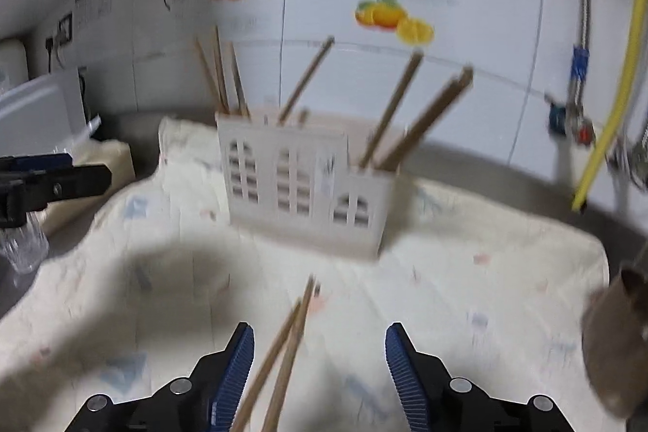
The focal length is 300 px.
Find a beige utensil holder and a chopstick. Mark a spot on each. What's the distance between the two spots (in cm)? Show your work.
Beige utensil holder: pixel (292, 183), depth ≈ 29.2 cm
Chopstick: pixel (451, 92), depth ≈ 16.3 cm
Gap in the image plane ≈ 12.0 cm
Depth gap = 29.2 − 16.3 = 12.9 cm
Distance = √(gap in the image plane² + depth gap²) = √(12.0² + 12.9²) = 17.6 cm
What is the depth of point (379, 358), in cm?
23.5
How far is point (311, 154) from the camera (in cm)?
26.4
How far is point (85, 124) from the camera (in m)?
0.43
